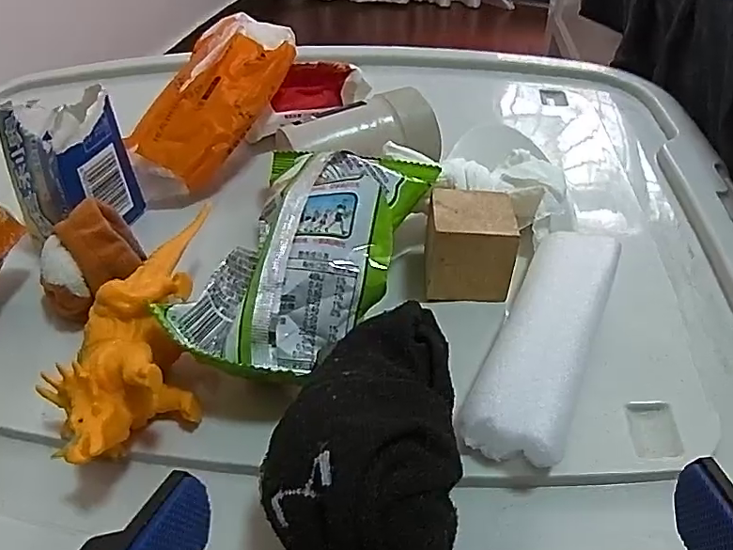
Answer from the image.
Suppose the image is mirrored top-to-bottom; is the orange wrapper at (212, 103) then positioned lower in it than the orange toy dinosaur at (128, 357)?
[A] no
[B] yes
B
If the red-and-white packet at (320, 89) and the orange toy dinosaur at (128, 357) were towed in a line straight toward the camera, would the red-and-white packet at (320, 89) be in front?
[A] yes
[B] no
B
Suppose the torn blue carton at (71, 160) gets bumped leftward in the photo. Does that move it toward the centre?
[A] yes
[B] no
B
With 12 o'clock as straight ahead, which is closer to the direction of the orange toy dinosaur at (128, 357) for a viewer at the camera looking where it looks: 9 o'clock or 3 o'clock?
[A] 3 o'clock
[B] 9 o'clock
B
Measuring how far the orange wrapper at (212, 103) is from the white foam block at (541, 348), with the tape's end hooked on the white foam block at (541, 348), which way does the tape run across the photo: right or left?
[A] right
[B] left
B
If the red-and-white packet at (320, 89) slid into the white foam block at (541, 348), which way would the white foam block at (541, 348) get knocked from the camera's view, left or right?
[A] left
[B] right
B
